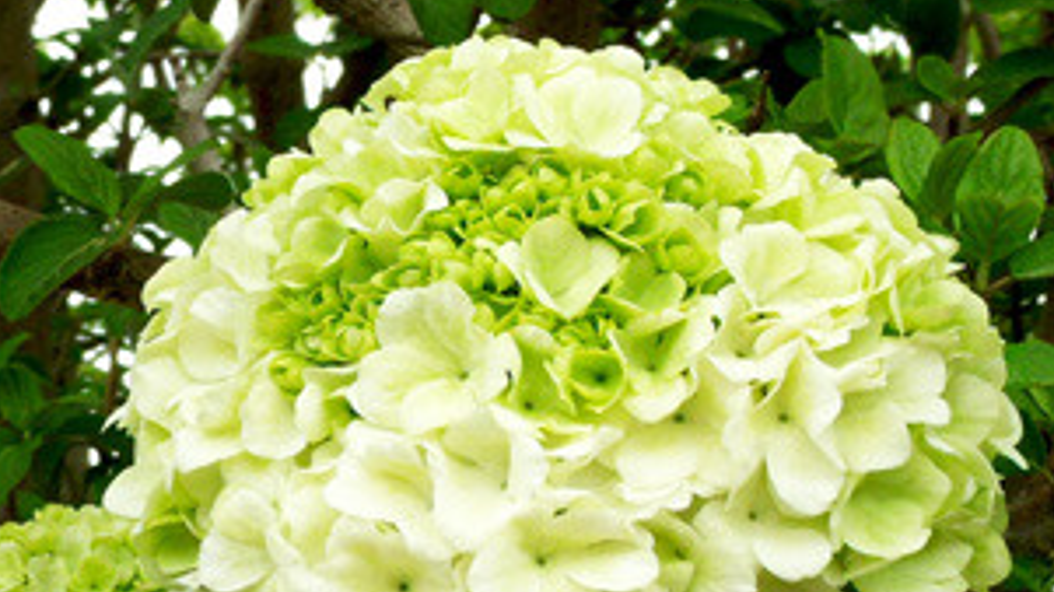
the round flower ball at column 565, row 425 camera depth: 58.5 cm
